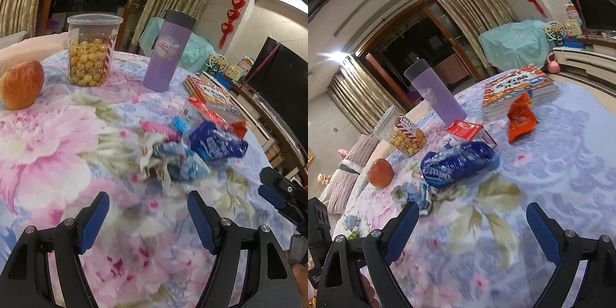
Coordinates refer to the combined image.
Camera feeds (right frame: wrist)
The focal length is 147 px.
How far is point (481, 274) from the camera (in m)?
0.112
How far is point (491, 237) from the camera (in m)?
0.134
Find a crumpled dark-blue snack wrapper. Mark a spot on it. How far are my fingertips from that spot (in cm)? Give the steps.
Where the fingertips would meet: pixel (472, 203), depth ~ 12.9 cm
Crumpled dark-blue snack wrapper: pixel (458, 160), depth ~ 17.6 cm
Ahead = object depth - fingertip depth = 17.6 - 12.9 = 4.7 cm
Right of the fingertips ~ -1.6 cm
Down from the fingertips ~ -3.9 cm
Total distance = sqrt(ahead**2 + right**2 + down**2) = sqrt(4.7**2 + (-1.6)**2 + (-3.9)**2) = 6.3 cm
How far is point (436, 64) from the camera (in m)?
2.803
